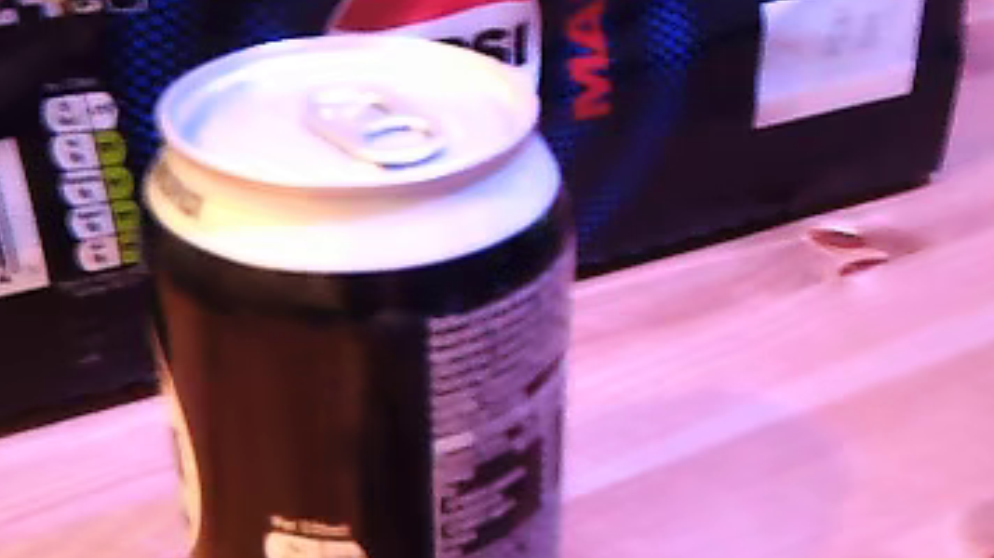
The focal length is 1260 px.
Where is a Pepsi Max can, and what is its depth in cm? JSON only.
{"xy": [358, 227], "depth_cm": 16.4}
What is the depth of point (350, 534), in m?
0.185
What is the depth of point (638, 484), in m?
0.292
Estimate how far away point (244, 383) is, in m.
0.174
